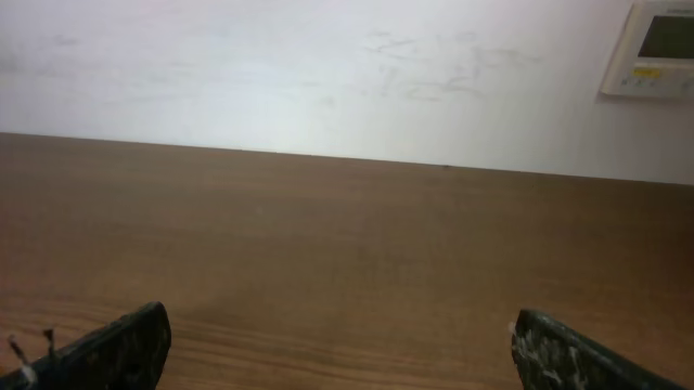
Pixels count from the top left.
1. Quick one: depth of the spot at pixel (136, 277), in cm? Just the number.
35.0
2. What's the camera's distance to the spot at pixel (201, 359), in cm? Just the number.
27.5
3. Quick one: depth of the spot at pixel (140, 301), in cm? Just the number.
32.2
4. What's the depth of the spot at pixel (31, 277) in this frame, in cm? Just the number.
34.3
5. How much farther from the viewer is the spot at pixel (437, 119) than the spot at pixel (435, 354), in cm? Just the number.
30.5
